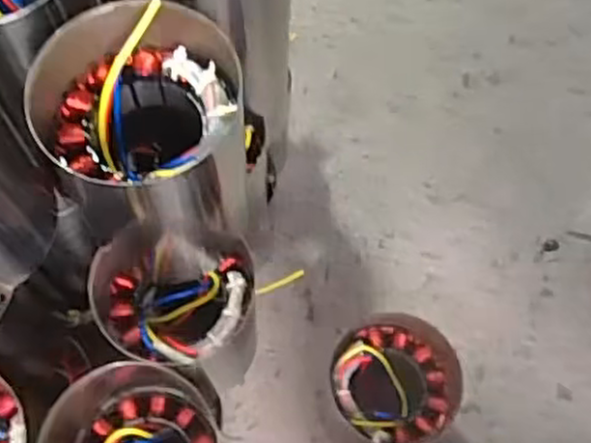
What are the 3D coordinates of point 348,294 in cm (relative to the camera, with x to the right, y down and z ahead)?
(4.6, 6.4, 67.4)

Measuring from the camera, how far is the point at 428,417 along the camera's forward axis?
0.55 metres

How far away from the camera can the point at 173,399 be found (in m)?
0.45

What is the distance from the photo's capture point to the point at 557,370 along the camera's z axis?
2.167 ft

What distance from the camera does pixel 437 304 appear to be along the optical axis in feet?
2.20

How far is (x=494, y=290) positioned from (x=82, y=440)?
39.2cm

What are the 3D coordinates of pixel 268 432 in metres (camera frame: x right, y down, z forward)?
(-0.024, 0.174, 0.625)

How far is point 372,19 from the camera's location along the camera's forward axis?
796mm

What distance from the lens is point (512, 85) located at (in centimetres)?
77.8

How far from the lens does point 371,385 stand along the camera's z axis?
25.38 inches

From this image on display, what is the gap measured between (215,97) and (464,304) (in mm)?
403

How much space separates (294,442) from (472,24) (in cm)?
47.9

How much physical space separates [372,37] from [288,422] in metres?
0.41

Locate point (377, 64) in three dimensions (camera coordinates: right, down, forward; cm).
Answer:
(8.6, -16.9, 77.2)

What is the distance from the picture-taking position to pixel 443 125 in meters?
0.75

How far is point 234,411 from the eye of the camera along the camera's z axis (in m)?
0.63

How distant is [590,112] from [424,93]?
6.68 inches
